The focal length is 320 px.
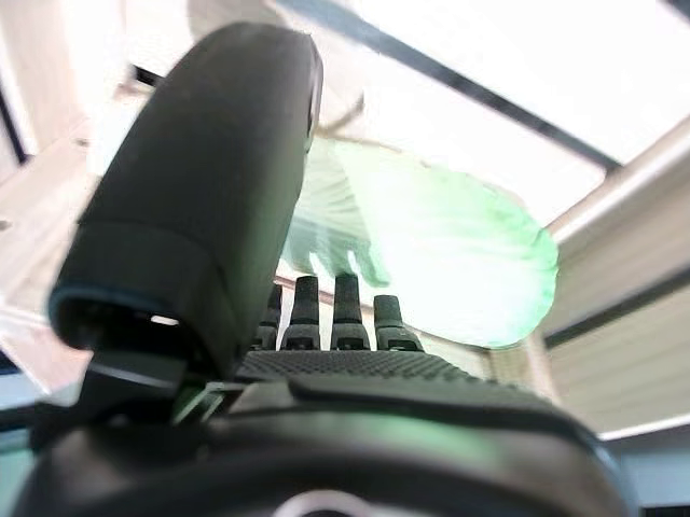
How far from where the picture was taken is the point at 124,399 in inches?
1.98

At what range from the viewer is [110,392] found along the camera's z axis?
50mm

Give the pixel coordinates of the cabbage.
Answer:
[432,237]
